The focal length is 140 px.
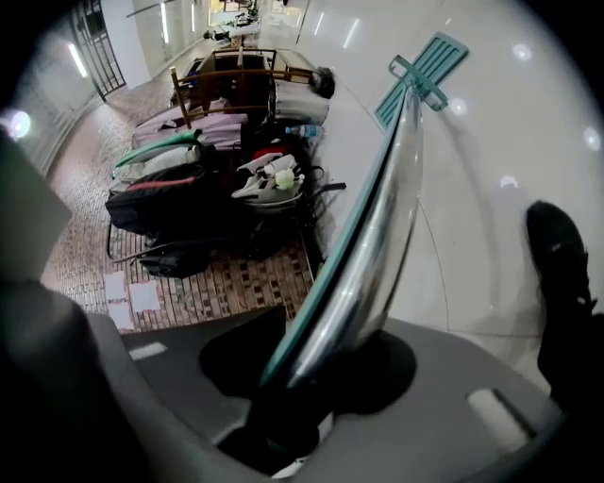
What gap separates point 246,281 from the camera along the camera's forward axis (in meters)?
0.894

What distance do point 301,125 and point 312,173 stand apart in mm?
271

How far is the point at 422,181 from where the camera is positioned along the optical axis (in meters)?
0.322

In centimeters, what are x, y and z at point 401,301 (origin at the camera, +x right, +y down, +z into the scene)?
(35.8, 23.0, 43.8)

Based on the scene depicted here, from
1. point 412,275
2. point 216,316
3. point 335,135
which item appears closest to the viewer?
point 412,275

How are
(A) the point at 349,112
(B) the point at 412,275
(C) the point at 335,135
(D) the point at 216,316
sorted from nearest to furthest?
(B) the point at 412,275 < (A) the point at 349,112 < (C) the point at 335,135 < (D) the point at 216,316

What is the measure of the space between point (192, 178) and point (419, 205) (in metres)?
0.848

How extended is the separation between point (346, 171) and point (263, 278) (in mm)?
816

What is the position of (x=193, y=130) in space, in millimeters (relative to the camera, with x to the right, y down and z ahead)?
(-566, -558, 518)

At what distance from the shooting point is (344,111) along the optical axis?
19.90 inches

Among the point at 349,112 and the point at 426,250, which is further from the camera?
the point at 349,112

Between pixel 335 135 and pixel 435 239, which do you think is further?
pixel 335 135

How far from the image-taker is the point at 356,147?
1.700 ft

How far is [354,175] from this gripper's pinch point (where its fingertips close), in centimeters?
61.6

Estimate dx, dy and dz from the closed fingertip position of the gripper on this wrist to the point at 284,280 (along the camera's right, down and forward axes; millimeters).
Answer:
(-126, 237, 852)

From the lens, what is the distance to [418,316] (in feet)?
1.202

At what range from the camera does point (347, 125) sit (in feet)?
1.702

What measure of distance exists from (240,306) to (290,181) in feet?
2.711

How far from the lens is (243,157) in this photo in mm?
1057

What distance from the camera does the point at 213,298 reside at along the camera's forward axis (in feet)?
2.653

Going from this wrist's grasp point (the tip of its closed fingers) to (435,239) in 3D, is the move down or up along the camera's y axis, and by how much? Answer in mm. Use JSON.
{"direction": "up", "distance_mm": 52}

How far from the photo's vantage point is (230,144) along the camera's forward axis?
36.42 inches

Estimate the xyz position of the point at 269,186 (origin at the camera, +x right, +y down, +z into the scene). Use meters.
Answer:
(-0.174, -0.268, 0.691)

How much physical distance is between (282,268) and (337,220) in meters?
0.499

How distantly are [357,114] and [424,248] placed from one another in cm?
56.2

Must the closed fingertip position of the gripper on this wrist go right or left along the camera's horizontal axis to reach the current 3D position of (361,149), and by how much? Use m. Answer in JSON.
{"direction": "right", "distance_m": 0.240}
